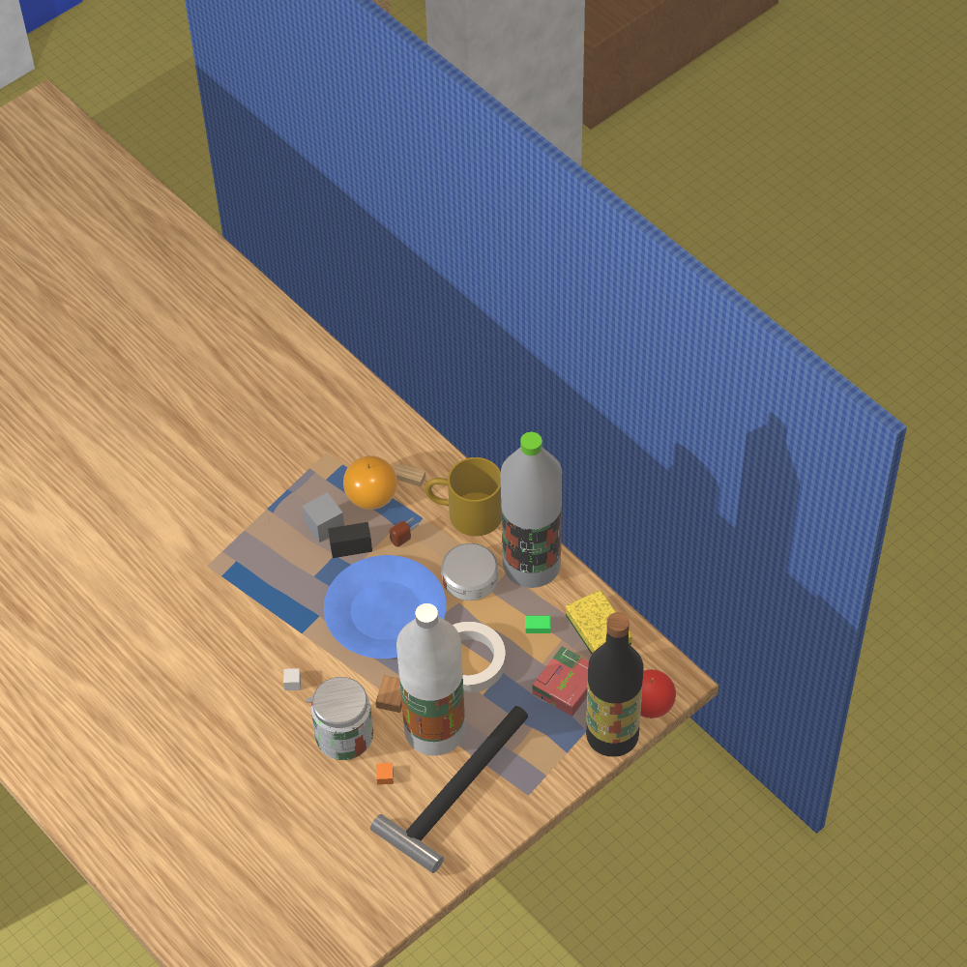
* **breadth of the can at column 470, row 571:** 0.08 m.
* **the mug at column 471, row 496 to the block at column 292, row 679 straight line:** 0.42 m.
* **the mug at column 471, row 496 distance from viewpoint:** 3.70 m.
